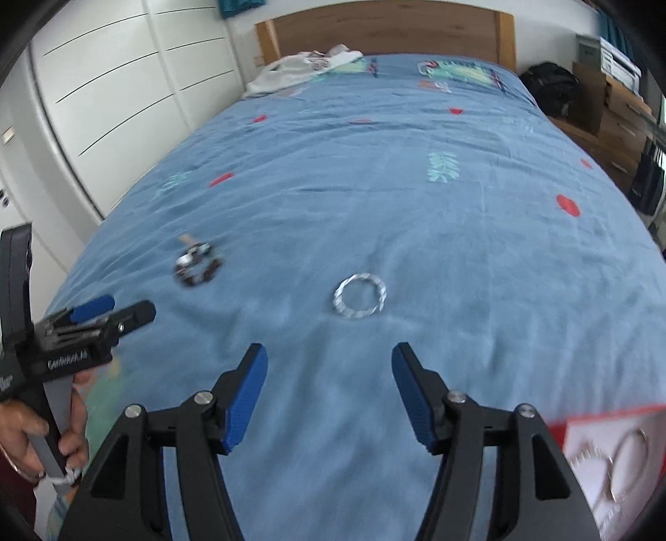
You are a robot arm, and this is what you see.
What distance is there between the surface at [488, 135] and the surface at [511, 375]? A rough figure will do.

46 cm

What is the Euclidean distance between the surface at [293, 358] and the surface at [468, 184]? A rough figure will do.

29 cm

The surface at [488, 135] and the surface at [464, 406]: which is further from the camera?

the surface at [488, 135]

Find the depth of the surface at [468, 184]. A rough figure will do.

27 cm

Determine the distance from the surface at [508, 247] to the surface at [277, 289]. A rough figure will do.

23 cm

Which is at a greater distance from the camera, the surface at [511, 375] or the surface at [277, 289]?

the surface at [277, 289]

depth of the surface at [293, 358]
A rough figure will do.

18 cm

